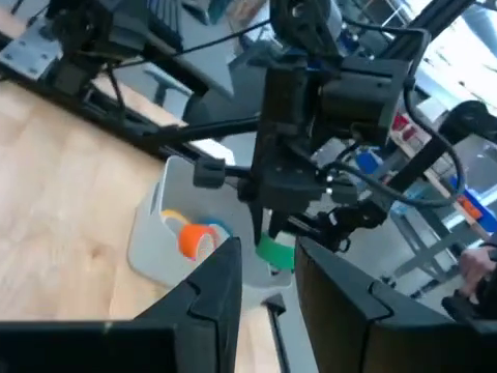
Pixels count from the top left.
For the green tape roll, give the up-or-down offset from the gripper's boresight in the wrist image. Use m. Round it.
Down by 0.15 metres
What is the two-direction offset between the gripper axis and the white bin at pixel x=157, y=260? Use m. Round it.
Left by 0.09 metres, then down by 0.13 metres
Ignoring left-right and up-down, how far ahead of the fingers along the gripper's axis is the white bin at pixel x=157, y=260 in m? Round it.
About 0.21 metres
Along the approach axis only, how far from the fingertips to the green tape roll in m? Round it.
About 0.25 metres
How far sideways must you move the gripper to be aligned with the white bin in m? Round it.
Left by 0.09 metres
